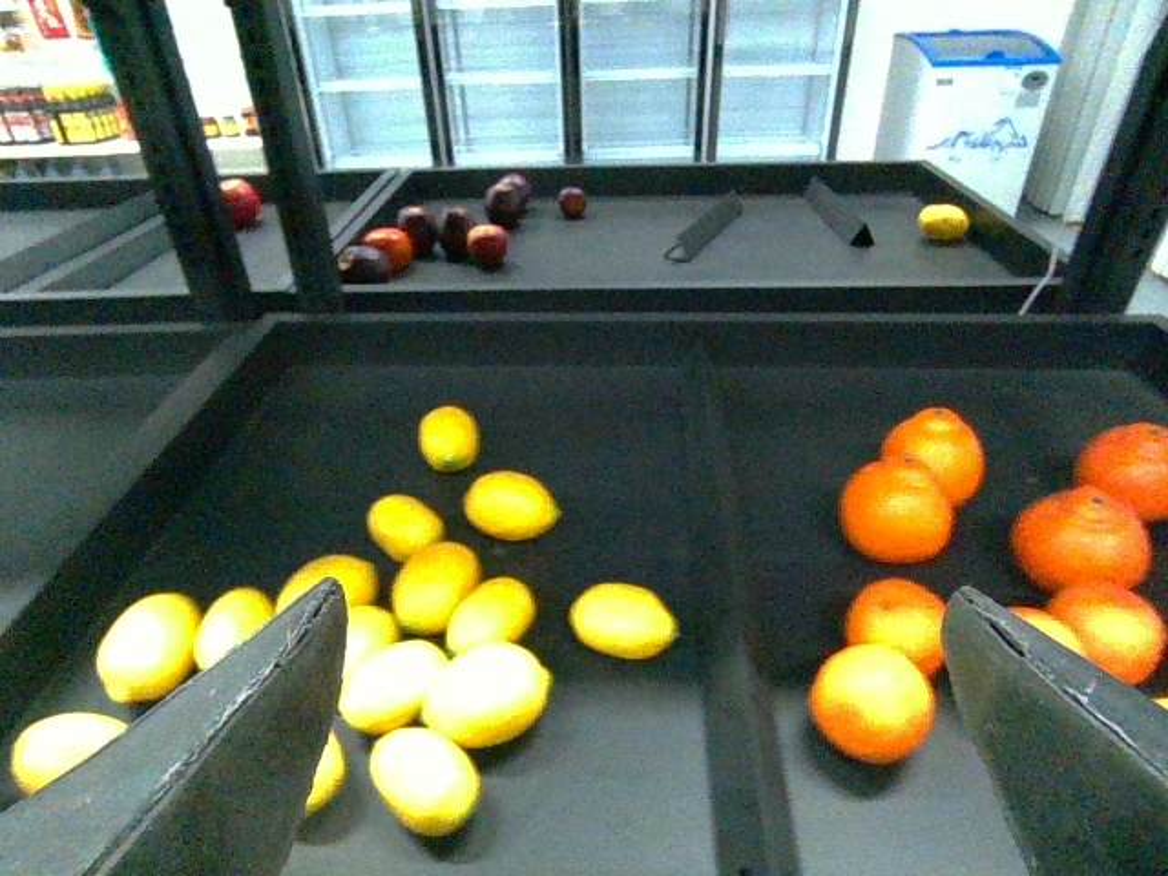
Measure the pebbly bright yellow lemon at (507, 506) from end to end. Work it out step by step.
Real size ≈ 8.8 cm
Edges: (464, 506), (557, 506)
Size in the image = 557 − 464 = 93 px
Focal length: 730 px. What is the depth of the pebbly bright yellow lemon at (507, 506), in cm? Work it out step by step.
Distance = focal length × real size ÷ size in the image = 730 × 8.8 ÷ 93 = 69.1 cm
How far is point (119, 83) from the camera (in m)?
0.841
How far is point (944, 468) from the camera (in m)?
0.669
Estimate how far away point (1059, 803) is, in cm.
7.9
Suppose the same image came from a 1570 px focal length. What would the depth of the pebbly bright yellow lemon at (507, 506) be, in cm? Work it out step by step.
Distance = focal length × real size ÷ size in the image = 1570 × 8.8 ÷ 93 = 148.6 cm
